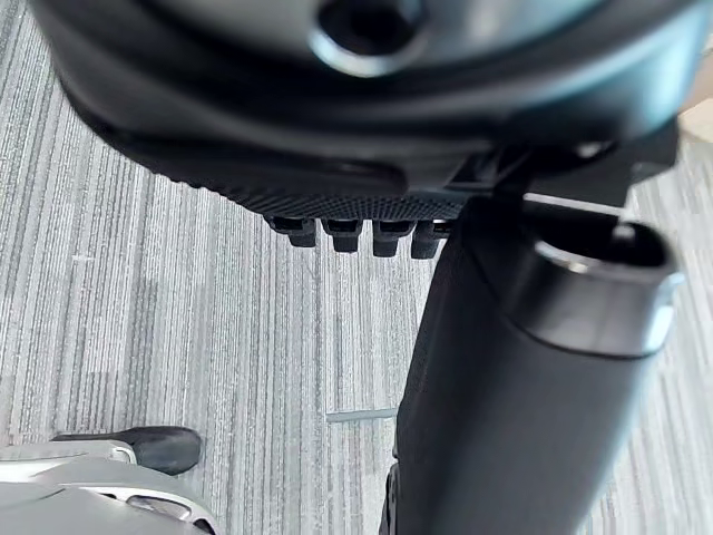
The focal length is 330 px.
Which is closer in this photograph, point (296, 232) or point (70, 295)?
point (296, 232)

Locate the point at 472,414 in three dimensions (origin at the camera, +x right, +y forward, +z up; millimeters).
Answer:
(15, 50, -20)

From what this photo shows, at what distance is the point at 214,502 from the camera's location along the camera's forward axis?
1.735ft

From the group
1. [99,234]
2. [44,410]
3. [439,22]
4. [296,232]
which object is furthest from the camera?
[99,234]

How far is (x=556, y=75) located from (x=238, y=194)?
61mm

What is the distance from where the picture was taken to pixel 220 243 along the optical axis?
0.599 metres

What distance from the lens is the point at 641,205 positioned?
4.028ft

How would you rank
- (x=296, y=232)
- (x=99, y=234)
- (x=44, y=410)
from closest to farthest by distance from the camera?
1. (x=296, y=232)
2. (x=44, y=410)
3. (x=99, y=234)

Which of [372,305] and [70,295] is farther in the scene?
[372,305]

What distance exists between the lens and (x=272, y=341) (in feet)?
1.984

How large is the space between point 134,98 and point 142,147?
1.0 cm

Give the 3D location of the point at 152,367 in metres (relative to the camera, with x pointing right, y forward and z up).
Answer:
(-0.349, 0.529, -0.132)

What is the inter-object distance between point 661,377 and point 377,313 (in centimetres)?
106.1

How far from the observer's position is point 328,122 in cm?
4.7

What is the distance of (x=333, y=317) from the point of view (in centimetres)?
65.8

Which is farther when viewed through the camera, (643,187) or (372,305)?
(643,187)

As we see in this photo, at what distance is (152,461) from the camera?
1.524 ft

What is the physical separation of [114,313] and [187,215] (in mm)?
197

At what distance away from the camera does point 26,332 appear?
0.477 meters

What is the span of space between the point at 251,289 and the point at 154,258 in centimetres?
16.1

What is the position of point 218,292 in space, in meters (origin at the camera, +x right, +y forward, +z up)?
(-0.267, 0.584, -0.015)

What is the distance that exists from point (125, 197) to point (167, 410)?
35.7cm

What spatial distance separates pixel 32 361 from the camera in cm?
47.5
